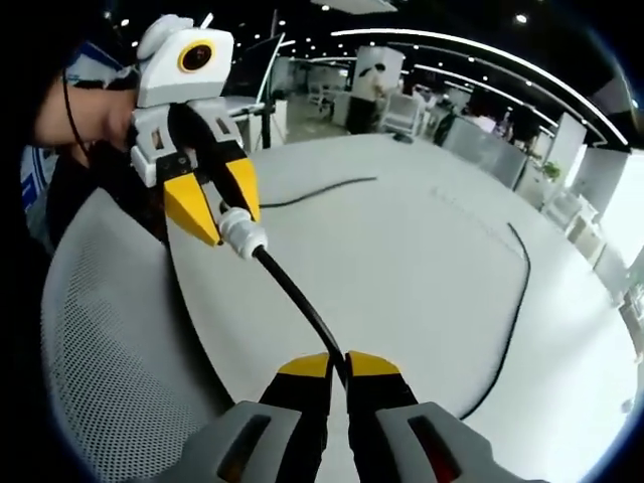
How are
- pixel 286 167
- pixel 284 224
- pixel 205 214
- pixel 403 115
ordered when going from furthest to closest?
1. pixel 403 115
2. pixel 286 167
3. pixel 284 224
4. pixel 205 214

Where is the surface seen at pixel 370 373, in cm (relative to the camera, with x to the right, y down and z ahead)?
(1.7, 5.2, 7.8)

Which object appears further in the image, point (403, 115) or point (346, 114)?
point (346, 114)

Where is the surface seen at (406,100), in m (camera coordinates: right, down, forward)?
(0.963, -1.940, 2.128)

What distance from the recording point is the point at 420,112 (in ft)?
7.41

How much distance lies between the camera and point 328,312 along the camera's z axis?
0.24 metres

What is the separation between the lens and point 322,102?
3840mm

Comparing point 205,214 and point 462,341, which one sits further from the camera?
point 462,341

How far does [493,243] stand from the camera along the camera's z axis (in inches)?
15.21

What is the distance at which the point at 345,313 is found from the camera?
0.799 feet

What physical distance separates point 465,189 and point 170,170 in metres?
0.73

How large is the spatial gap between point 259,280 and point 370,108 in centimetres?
366.7

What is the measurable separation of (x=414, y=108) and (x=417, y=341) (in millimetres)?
2881

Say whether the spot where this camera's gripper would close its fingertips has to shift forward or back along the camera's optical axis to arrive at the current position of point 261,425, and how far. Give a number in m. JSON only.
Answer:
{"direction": "back", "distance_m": 0.080}

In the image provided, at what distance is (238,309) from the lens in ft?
0.76

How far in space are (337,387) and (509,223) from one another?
641 millimetres

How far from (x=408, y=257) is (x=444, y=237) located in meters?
0.11

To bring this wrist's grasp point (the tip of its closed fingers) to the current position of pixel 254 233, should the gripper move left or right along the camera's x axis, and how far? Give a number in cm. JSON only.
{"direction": "left", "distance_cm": 4.5}

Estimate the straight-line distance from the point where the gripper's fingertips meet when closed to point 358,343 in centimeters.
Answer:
10.4

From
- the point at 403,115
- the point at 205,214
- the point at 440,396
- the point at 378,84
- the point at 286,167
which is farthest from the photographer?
the point at 378,84

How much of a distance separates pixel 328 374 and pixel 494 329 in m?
0.29

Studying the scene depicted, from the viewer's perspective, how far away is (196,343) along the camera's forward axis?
198 mm

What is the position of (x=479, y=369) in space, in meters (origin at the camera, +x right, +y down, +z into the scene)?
(0.188, 0.152, 0.190)

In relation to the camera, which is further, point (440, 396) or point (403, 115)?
point (403, 115)

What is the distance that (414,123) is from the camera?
224.9 cm

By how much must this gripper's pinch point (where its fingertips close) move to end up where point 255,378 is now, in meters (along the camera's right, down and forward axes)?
(-0.081, 0.068, 0.051)

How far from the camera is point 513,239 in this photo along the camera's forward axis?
16.25 inches
